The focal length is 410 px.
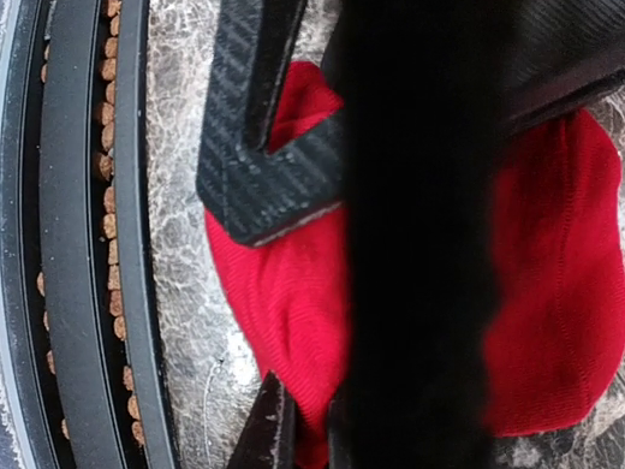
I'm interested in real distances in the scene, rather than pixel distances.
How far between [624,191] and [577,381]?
0.180ft

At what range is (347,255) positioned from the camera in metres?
0.075

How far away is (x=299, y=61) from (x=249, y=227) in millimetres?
46

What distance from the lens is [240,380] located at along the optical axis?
0.101m

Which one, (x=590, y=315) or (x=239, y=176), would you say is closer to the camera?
(x=239, y=176)

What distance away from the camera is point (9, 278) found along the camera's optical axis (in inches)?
4.31

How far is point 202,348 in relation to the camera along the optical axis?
102mm

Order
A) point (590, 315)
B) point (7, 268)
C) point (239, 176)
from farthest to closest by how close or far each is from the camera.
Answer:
point (7, 268) > point (590, 315) > point (239, 176)

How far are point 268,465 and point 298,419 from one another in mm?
20

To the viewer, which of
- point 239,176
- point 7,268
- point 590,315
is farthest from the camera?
point 7,268

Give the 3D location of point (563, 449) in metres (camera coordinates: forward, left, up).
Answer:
(0.091, -0.072, -0.060)

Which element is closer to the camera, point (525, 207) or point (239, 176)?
point (239, 176)

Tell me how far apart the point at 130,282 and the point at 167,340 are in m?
0.019

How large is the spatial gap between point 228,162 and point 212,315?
0.051m

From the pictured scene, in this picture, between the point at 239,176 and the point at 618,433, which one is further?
the point at 618,433

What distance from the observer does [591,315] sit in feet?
0.281

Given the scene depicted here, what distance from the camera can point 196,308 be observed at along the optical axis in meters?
0.103

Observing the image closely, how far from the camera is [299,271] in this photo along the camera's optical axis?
0.073m

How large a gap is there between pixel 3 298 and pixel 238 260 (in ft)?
0.307

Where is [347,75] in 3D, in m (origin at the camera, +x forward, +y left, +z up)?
(0.086, -0.008, 0.035)

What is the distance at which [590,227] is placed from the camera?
8.8cm

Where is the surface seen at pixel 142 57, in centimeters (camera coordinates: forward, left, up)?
(10.9, 5.1, 5.4)

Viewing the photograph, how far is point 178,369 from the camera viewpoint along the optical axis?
103 mm
